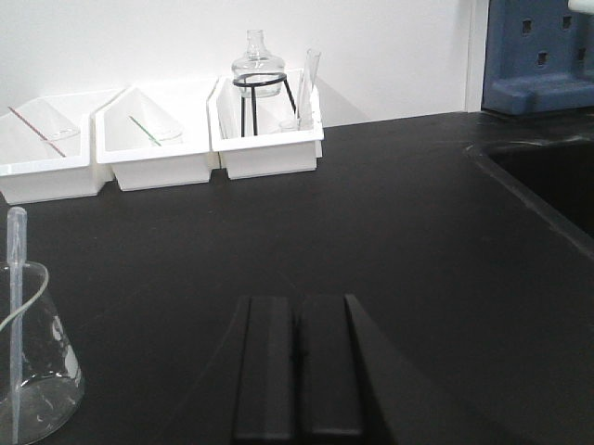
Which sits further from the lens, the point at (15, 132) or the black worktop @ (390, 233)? It would be the point at (15, 132).
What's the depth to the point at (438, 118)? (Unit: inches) It's roughly 33 in from the lens.
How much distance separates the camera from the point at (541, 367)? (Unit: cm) Looks like 31 cm.
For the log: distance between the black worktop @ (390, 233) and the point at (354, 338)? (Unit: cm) Estimated: 41 cm.
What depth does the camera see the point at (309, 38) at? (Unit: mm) About 792 mm from the camera.
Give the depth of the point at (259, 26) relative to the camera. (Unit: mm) Depth: 778 mm.
